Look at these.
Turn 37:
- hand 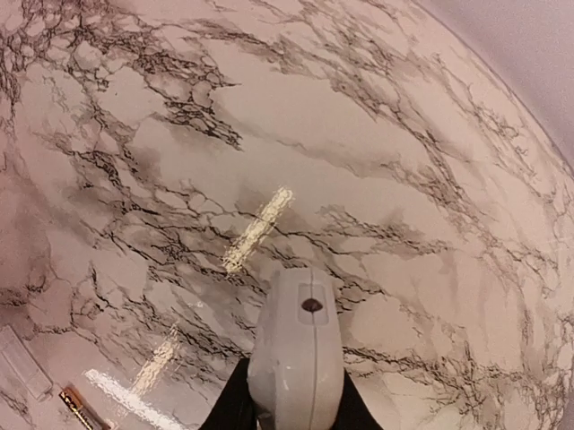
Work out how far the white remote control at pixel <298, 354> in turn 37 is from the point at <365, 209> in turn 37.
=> 7.2 in
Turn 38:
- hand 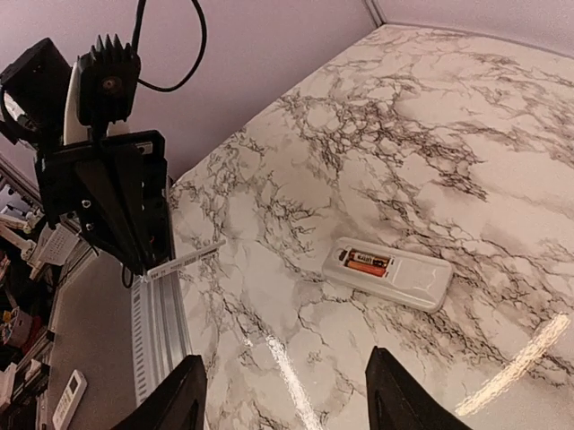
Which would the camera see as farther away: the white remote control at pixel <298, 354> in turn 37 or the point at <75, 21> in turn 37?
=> The point at <75, 21> in turn 37.
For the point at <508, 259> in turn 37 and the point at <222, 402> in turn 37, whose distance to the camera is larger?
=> Probably the point at <508, 259> in turn 37.
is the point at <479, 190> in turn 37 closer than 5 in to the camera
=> No
